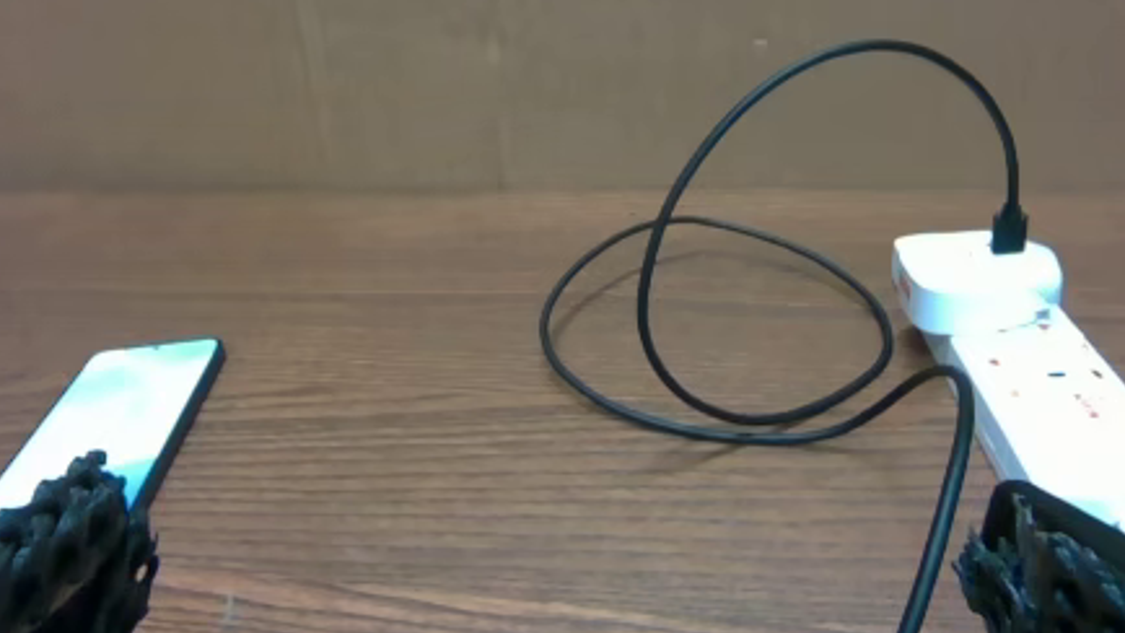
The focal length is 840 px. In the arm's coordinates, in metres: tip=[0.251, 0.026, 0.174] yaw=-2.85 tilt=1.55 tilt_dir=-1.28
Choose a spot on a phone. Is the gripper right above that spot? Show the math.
Phone: at (128, 406)
Spot straight below the gripper: below the picture
Error right in the picture ≈ -0.240 m
Error up in the picture ≈ 0.267 m
Picture right, in the arm's axes = (cos(yaw), sin(yaw)) = (cos(-2.85), sin(-2.85)) = (-0.958, -0.287)
Picture up, in the arm's axes = (-sin(yaw), cos(yaw)) = (0.287, -0.958)
Move = error right * picture right + error up * picture up = -0.240 * (-0.958, -0.287) + 0.267 * (0.287, -0.958) = (0.307, -0.187) m
Goal = tip + move = (0.251, 0.026) + (0.307, -0.187) = (0.558, -0.161) m
Length of the move = sqrt(0.307^2 + (-0.187)^2) = 0.359 m
Lined up (within 0.02 m)? 0.359 >= 0.02, so no
